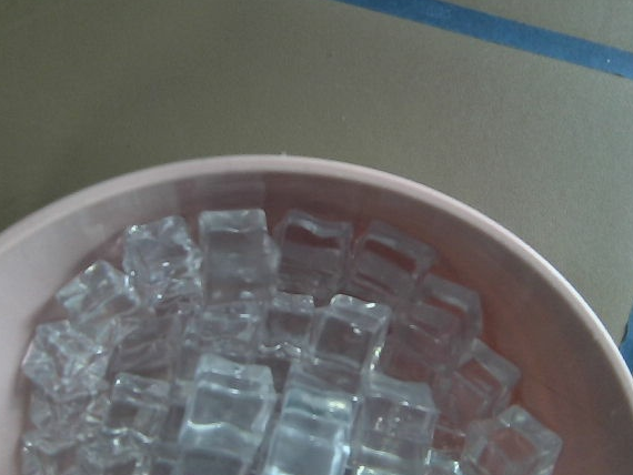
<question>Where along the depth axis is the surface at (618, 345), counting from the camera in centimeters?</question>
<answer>22.6 cm</answer>
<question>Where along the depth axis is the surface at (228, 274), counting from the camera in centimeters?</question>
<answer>16.2 cm</answer>
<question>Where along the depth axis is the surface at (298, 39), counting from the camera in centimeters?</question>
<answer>20.3 cm</answer>
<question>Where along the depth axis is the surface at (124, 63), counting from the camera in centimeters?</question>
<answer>20.2 cm</answer>
